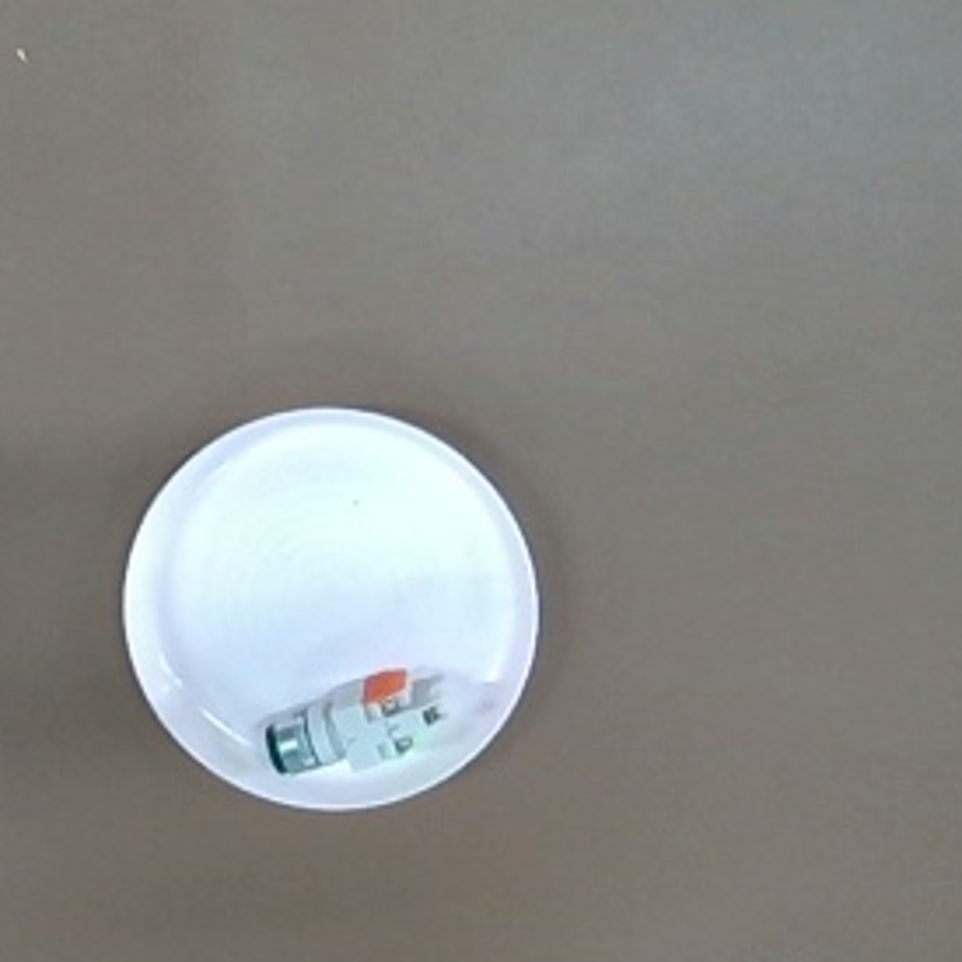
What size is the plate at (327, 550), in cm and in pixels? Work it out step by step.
Real size ~ 18.5 cm
Opposite edges: (124, 610), (536, 610)
Size in pixels = 536 - 124 = 412 px
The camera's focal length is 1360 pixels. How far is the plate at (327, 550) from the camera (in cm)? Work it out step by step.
Depth = focal length * real size / size in pixels = 1360 * 18.5 / 412 = 61.1 cm
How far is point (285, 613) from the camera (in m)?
0.620
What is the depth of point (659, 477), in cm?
60.6
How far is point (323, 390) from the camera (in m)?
0.604
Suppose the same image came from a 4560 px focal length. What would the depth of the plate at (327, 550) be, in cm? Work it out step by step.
Depth = focal length * real size / size in pixels = 4560 * 18.5 / 412 = 204.8 cm
